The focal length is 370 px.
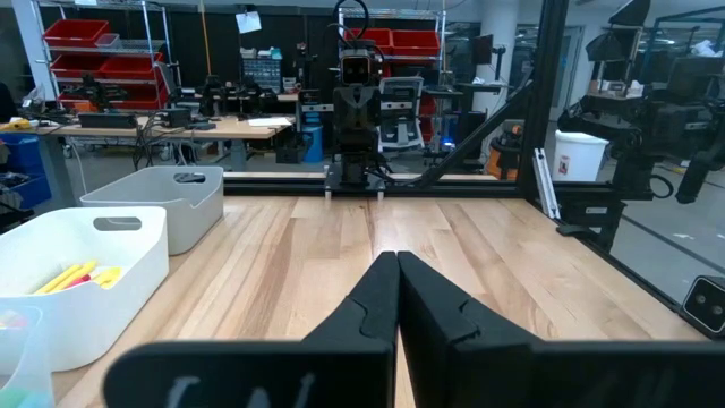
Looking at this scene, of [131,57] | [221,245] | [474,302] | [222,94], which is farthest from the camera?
[131,57]

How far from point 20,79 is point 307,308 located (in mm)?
4883

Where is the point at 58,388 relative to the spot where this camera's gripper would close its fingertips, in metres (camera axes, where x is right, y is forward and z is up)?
(-0.260, 0.186, -0.128)

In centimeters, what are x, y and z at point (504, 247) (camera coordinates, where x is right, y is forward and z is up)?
(21.2, 55.8, -6.1)

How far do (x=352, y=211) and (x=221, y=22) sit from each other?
4.255 meters

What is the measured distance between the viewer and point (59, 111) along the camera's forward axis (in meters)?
2.087

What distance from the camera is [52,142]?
230.9 centimetres

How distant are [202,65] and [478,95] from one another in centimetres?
306.4

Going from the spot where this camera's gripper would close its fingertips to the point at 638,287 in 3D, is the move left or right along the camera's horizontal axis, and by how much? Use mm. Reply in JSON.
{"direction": "right", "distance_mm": 336}

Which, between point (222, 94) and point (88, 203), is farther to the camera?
point (222, 94)

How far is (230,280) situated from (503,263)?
0.365 metres

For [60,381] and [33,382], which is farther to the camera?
[60,381]

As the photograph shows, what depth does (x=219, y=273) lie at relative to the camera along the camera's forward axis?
1.533ft

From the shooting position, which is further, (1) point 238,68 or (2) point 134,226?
(1) point 238,68

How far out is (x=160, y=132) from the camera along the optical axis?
1.879m

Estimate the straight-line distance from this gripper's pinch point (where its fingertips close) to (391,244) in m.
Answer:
0.454

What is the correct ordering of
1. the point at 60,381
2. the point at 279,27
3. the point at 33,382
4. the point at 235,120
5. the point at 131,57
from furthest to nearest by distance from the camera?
the point at 279,27 → the point at 131,57 → the point at 235,120 → the point at 60,381 → the point at 33,382

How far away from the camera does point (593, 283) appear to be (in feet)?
1.531

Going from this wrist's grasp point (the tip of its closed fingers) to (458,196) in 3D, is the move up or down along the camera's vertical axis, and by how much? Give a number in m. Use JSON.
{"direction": "up", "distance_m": 0.042}

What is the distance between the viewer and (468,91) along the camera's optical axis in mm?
3611

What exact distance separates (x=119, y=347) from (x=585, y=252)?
1.976ft

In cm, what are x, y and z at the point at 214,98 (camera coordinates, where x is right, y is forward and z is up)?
(-104.0, 251.4, 75.2)

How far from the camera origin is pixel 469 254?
21.05 inches

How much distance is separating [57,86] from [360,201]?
4.228 m

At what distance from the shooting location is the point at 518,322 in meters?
0.391

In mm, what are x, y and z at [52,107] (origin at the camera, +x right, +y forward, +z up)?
(-1919, 2224, 614)

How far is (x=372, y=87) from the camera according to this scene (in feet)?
1.875
